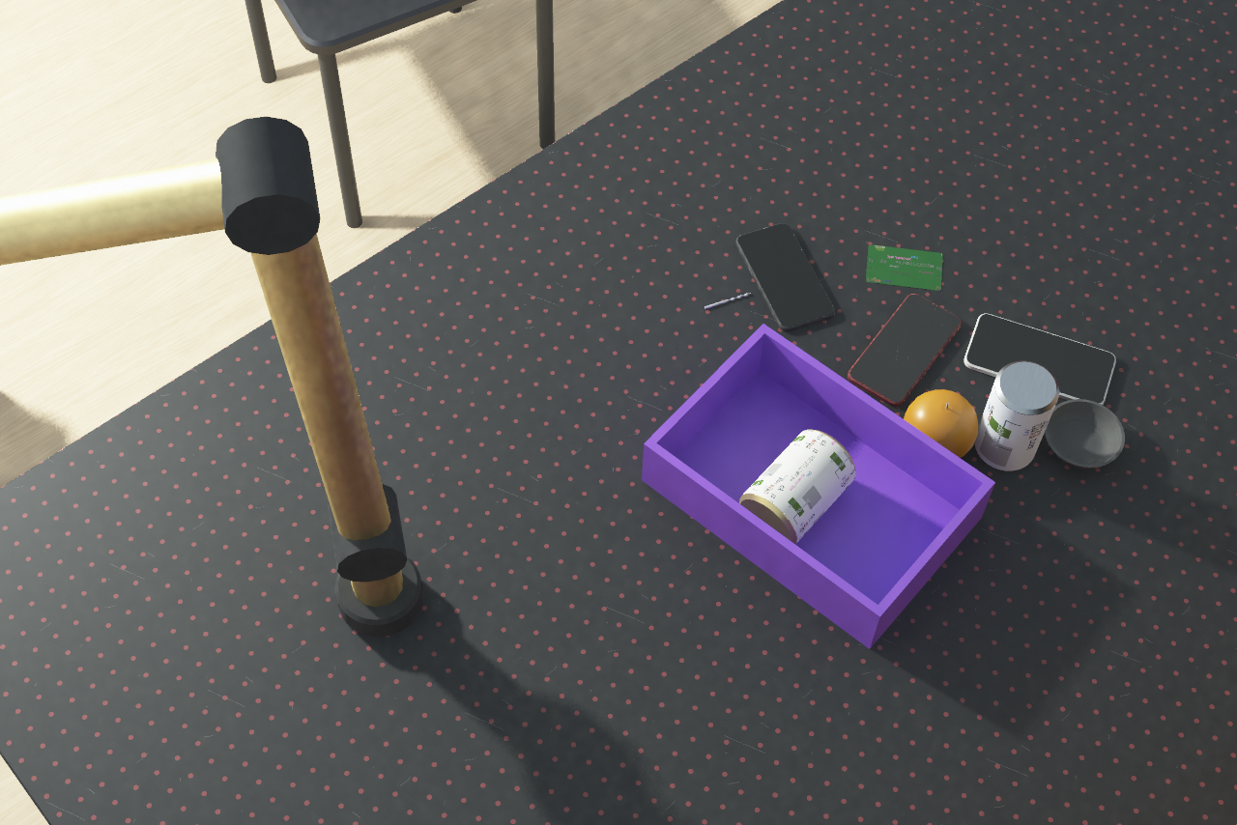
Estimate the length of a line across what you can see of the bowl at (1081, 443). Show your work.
True size ~ 7.5 cm
Endpoints: (1073, 465), (1098, 404)
Apparent size = sqrt((1098 - 1073)**2 + (465 - 404)**2) = 66 px
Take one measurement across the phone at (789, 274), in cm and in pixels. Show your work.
True size ~ 6.7 cm
Endpoints: (760, 289), (810, 264)
Apparent size = sqrt((810 - 760)**2 + (289 - 264)**2) = 56 px
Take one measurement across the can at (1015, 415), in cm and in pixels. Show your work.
True size ~ 6.4 cm
Endpoints: (986, 405), (1046, 426)
Apparent size = sqrt((1046 - 986)**2 + (426 - 405)**2) = 64 px
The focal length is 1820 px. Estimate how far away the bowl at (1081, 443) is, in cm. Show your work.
Depth = focal length * true size / apparent size = 1820 * 7.5 / 66 = 206.8 cm
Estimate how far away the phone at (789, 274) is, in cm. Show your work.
Depth = focal length * true size / apparent size = 1820 * 6.7 / 56 = 217.8 cm
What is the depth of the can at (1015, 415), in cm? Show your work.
Depth = focal length * true size / apparent size = 1820 * 6.4 / 64 = 182.0 cm
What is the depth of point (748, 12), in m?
3.466
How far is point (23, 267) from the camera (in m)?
3.116
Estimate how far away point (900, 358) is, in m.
2.013
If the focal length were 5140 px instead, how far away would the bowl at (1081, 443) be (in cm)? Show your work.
Depth = focal length * true size / apparent size = 5140 * 7.5 / 66 = 584.1 cm
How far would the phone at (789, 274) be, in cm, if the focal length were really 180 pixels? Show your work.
Depth = focal length * true size / apparent size = 180 * 6.7 / 56 = 21.5 cm
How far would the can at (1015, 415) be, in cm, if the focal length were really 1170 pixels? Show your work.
Depth = focal length * true size / apparent size = 1170 * 6.4 / 64 = 117.0 cm
